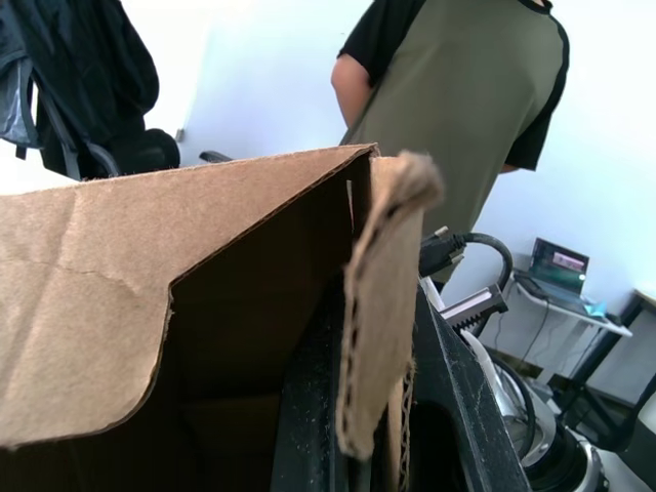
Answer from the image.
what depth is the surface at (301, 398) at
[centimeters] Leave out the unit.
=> 6.3
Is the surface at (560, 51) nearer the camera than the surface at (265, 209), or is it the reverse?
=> surface at (265, 209)
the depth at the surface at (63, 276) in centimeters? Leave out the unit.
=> 6.1
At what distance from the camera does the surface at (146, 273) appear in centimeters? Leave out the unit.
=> 6.0
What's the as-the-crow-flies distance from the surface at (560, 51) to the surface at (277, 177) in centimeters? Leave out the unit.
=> 100.0
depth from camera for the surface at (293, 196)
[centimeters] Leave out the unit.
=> 6.2
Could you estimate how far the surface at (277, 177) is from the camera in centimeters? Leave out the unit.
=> 6.4
